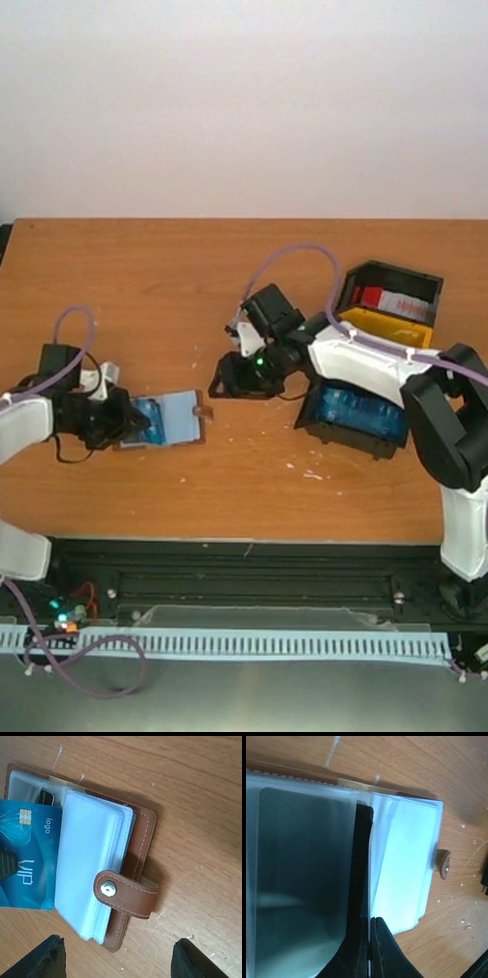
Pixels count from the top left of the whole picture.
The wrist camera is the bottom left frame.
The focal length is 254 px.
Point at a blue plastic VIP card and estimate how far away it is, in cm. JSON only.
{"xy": [27, 859], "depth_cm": 19.1}
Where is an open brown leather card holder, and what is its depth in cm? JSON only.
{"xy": [134, 852], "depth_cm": 15.9}
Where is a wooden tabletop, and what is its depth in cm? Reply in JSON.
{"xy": [234, 784], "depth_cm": 12.4}
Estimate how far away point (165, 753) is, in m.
0.143
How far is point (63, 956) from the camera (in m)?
0.094
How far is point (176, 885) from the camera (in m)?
0.149
